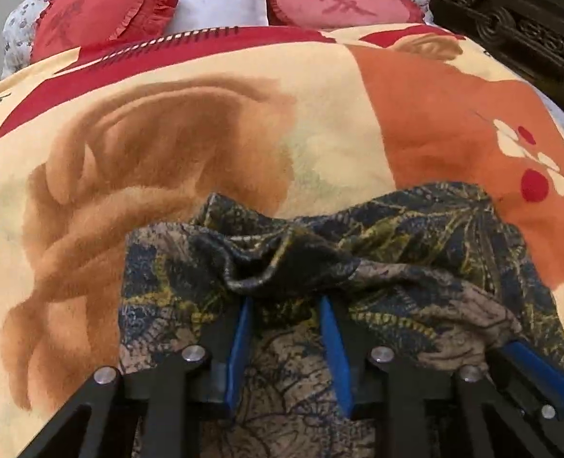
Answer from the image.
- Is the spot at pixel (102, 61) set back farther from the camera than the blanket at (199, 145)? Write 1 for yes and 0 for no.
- 1
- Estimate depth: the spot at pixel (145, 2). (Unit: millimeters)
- 385 mm.
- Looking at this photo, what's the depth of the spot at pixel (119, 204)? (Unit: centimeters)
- 12.2 cm.
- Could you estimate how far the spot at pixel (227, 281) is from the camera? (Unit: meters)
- 0.101 m.
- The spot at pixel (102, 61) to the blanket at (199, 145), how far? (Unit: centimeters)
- 22.3 cm.
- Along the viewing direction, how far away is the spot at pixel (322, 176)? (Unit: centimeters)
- 13.2 cm.
